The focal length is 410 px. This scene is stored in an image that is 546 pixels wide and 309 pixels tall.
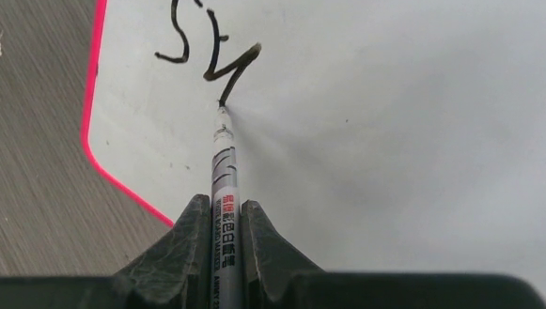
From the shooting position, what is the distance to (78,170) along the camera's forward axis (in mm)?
287

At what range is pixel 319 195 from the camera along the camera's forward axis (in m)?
0.199

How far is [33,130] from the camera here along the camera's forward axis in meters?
0.289

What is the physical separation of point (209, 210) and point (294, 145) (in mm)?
71

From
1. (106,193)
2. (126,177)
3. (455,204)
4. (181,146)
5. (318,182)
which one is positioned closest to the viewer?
(455,204)

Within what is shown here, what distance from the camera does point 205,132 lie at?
209 mm

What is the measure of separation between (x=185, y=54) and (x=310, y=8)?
0.065 meters

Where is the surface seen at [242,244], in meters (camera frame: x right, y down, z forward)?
(-0.009, 0.025, 0.113)

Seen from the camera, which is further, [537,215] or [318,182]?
[318,182]

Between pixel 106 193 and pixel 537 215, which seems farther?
pixel 106 193

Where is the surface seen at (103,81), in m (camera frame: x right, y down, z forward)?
(-0.095, -0.041, 0.222)

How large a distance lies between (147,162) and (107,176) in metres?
0.047

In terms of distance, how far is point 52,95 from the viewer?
0.956 feet

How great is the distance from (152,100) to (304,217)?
0.332 feet

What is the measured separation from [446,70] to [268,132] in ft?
0.261

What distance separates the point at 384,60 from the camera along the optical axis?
6.04 inches

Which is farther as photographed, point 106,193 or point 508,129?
point 106,193

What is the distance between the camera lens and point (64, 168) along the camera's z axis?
287 millimetres

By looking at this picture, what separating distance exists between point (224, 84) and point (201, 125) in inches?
1.18

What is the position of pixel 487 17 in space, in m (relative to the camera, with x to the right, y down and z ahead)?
(0.067, -0.043, 0.134)

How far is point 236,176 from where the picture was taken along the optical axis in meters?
0.153

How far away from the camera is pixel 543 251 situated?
0.166 metres

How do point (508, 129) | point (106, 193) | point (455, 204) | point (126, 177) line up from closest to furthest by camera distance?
point (508, 129) < point (455, 204) < point (126, 177) < point (106, 193)
